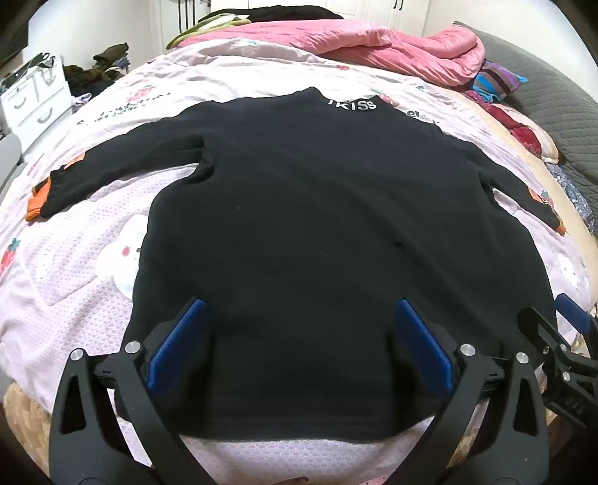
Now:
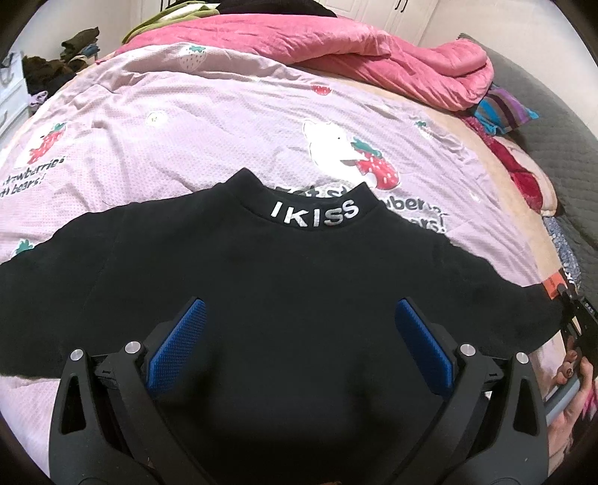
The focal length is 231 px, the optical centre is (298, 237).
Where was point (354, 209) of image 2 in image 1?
[373, 106]
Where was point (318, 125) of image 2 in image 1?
[345, 81]
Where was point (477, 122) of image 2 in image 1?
[476, 93]
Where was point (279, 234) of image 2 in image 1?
[336, 109]
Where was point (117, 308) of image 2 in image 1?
[249, 120]
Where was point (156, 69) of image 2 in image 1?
[223, 54]
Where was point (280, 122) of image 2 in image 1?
[322, 79]
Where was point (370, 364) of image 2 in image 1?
[400, 149]
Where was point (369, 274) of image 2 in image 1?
[389, 125]
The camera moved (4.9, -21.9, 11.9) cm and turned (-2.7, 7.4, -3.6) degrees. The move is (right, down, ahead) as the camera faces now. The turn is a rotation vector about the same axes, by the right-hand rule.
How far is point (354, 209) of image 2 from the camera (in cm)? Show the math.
Match in image 1: (373, 106)
Lens distortion: too large to triangulate
Depth ≈ 23.8 cm
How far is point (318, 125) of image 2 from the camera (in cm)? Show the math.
Match in image 1: (345, 81)
Lens distortion: too large to triangulate
Depth ≈ 33.9 cm
